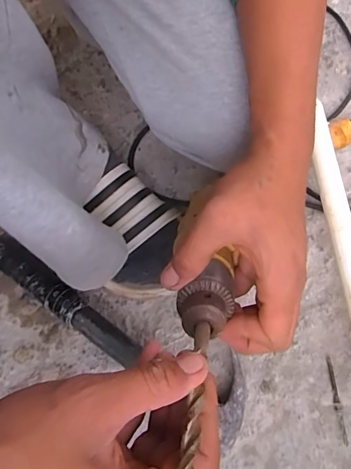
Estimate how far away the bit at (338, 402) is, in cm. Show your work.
Edge pixels: (326, 357), (348, 446)
Real size ≈ 8.6 cm
Size in pixels = √((348 − 326)² + (446 − 357)²) = 92 px
Focal length ≈ 410 px
Depth = focal length × real size / size in pixels = 410 × 8.6 / 92 = 38.3 cm
